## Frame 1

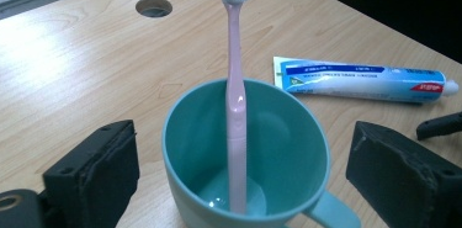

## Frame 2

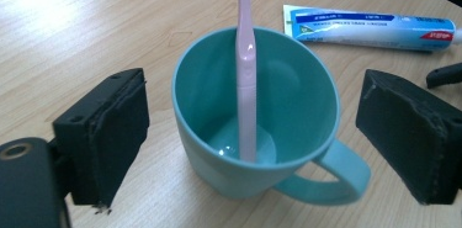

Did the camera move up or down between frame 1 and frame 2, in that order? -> down
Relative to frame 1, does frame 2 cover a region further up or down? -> down
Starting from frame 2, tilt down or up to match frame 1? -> up
